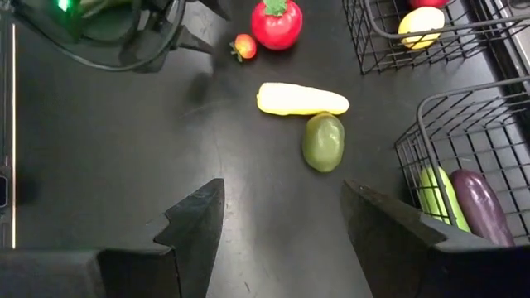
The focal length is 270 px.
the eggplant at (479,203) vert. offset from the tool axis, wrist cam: down 11.1 cm
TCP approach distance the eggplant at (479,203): 16.6 cm
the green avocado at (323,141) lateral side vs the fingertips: right
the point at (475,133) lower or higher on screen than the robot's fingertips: higher
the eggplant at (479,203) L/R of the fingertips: right
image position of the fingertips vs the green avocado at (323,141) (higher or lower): lower
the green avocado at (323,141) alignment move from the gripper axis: right 6.1 cm, down 5.3 cm
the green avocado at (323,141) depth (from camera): 32.5 cm
